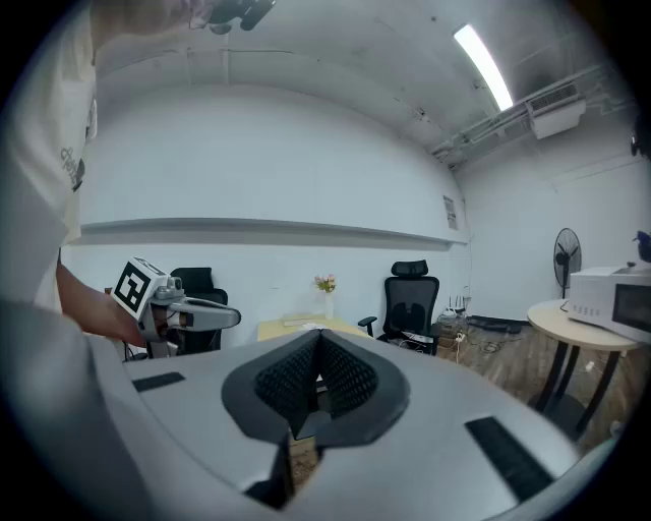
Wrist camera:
Prompt: is pixel [274, 155] further away than 1.7 meters from cam
Write 1 for yes and 0 for no.
Response: 0

Prompt: How far does the camera sit from pixel [424, 320]? A rough figure will do.
Response: 1.17 meters

Prompt: Pixel [257, 290] — depth? A rough figure will do.
Response: 1.11 meters

